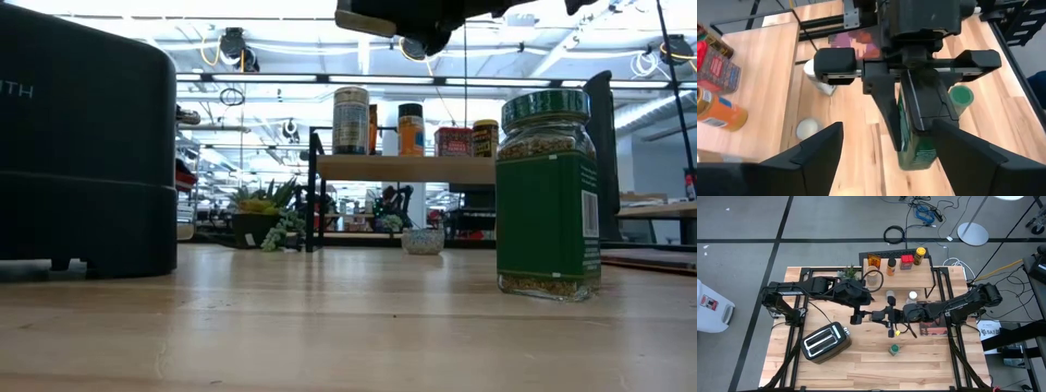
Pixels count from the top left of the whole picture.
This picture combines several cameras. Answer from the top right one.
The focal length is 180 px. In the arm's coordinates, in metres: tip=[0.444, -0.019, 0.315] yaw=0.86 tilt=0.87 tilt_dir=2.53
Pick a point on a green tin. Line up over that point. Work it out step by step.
Green tin: at (918, 144)
Where the gripper would land: (895, 180)
Error right in the picture ≈ 0.019 m
Error up in the picture ≈ -0.005 m (as if seen from straight overhead; perspective puts the point's pixel above the landing spot)
Picture right, in the arm's axes = (cos(yaw), sin(yaw)) = (cos(0.86), sin(0.86)) = (0.652, 0.758)
Picture up, in the arm's axes = (-sin(yaw), cos(yaw)) = (-0.758, 0.652)
Move = error right * picture right + error up * picture up = 0.019 * (0.652, 0.758) + (-0.005) * (-0.758, 0.652) = (0.016, 0.011) m
New position = tip + move = (0.444, -0.019) + (0.016, 0.011) = (0.460, -0.008) m
Length of the move = sqrt(0.016^2 + 0.011^2) = 0.019 m
Lined up already (within 0.02 m)? 0.019 < 0.02, so yes
